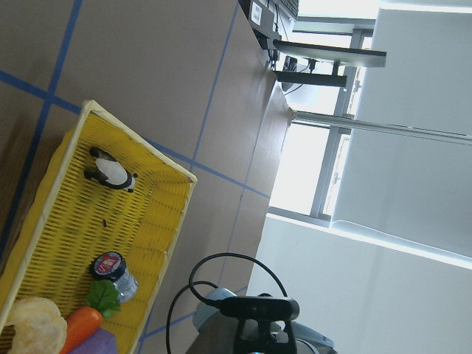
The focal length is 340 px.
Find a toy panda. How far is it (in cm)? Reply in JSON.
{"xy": [108, 172], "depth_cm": 48.5}
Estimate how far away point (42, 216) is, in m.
0.369
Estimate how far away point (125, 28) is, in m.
0.512
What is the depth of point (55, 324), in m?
0.437
